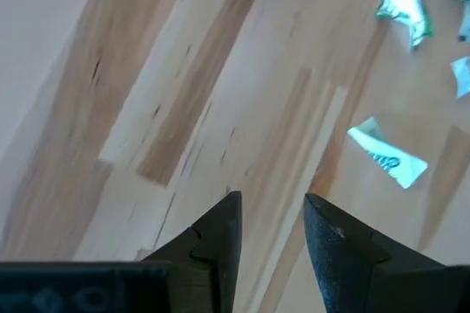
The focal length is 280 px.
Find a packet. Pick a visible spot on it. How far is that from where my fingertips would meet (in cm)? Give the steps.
Where the fingertips would meet: at (277, 208), depth ≈ 11.0 cm
Packet: at (404, 166), depth ≈ 20.7 cm
Ahead = object depth - fingertip depth = 20.7 - 11.0 = 9.7 cm
Right of the fingertips ≈ 10.3 cm
Down from the fingertips ≈ -1.4 cm
Straight-line distance = sqrt(ahead^2 + right^2 + down^2) = sqrt(9.7^2 + 10.3^2 + (-1.4)^2) = 14.2 cm
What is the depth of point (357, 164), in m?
0.205
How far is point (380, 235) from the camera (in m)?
0.073
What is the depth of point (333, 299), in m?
0.081
